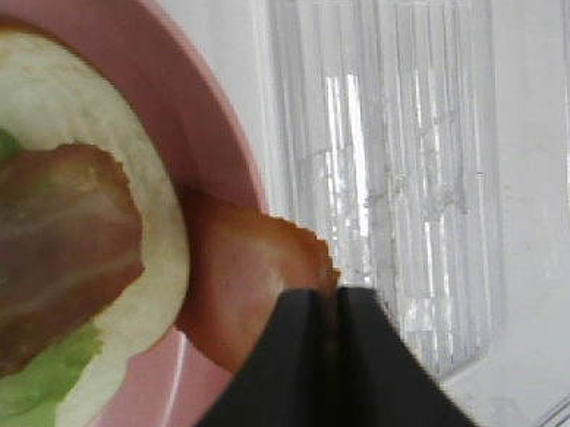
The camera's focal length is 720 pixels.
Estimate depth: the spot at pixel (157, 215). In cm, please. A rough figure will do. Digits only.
19
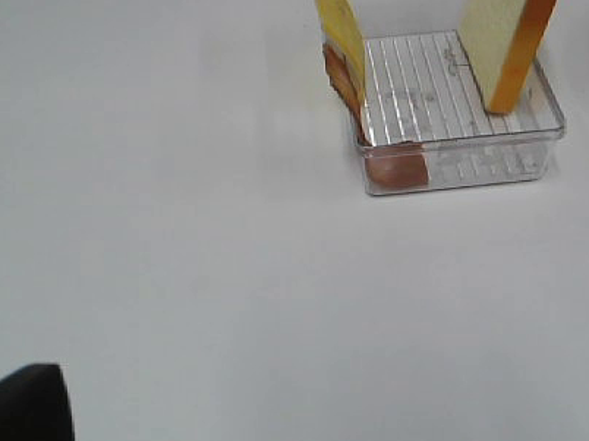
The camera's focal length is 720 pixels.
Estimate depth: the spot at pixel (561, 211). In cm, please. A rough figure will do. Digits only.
46
